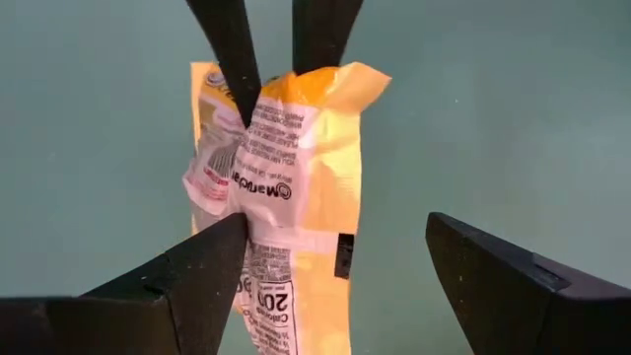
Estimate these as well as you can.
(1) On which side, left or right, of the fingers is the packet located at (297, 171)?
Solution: left
